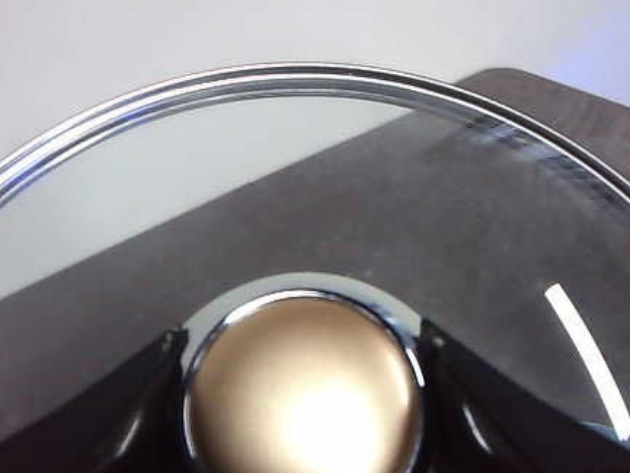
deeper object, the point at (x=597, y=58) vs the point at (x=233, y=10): the point at (x=597, y=58)
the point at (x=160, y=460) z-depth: 4.2 in
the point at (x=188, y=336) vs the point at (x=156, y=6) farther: the point at (x=156, y=6)
